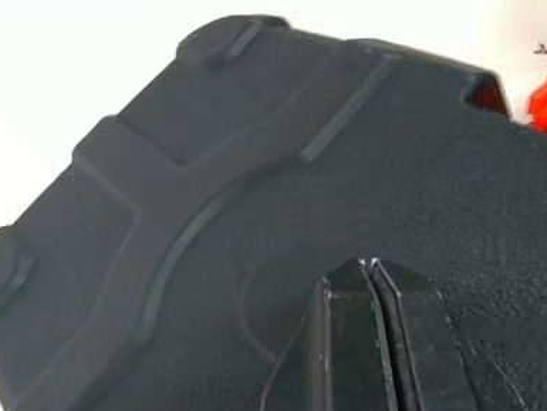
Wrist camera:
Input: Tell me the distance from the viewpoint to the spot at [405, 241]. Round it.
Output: I'd say 4 inches.
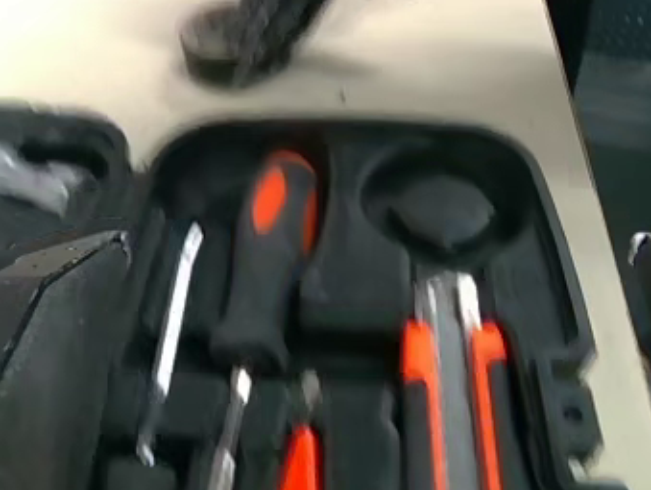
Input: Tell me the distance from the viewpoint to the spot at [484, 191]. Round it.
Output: I'd say 11 inches.
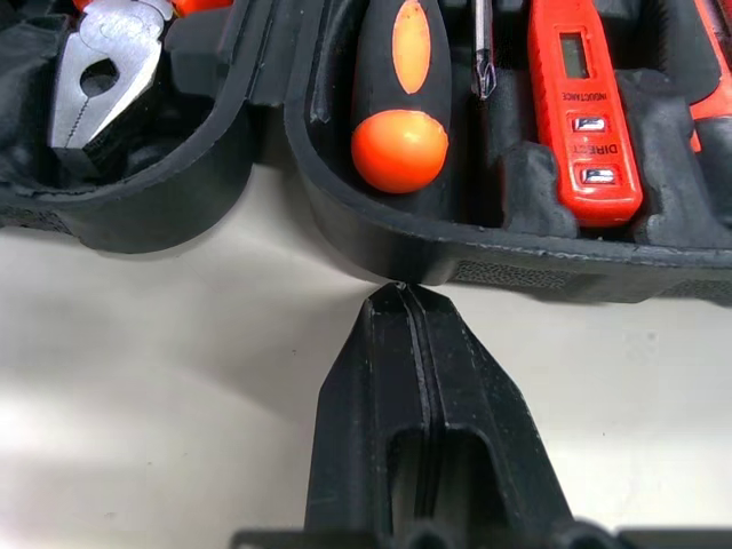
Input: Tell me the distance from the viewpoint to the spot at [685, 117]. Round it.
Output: I'd say 4 inches.
